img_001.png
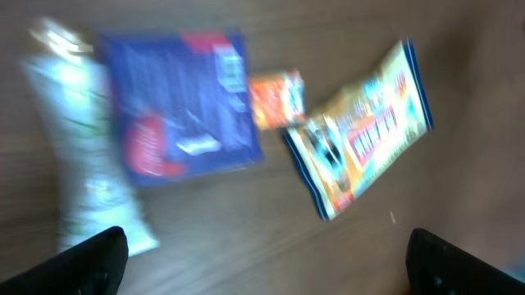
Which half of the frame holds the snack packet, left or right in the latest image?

Right

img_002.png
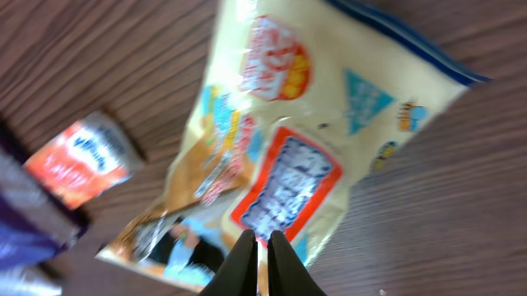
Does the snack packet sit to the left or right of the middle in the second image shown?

Left

